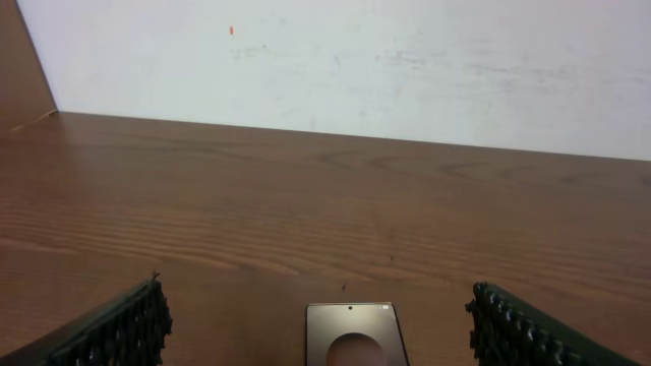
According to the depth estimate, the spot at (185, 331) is 10 in from the camera.
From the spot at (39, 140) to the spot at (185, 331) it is 18 in.
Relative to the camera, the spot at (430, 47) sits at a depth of 21 in.
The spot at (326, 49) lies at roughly 21 in from the camera.
